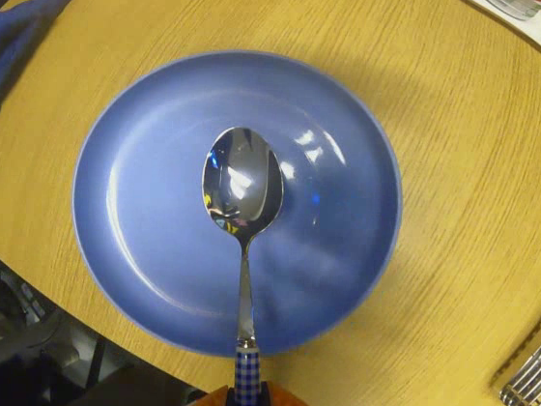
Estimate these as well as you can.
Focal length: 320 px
What's the depth of the bare blue plate seen at <146, 193> in this frame?
1: 609 mm 2: 351 mm 3: 117 mm 4: 202 mm
-> 4: 202 mm
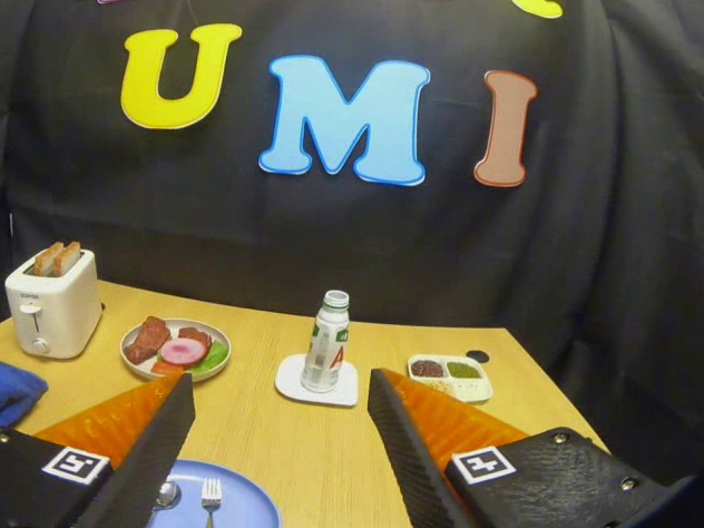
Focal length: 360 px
What's the depth of the white toaster seen at <51, 308> in this frame?
1: 59 mm 2: 429 mm 3: 222 mm 4: 115 mm
-> 2: 429 mm
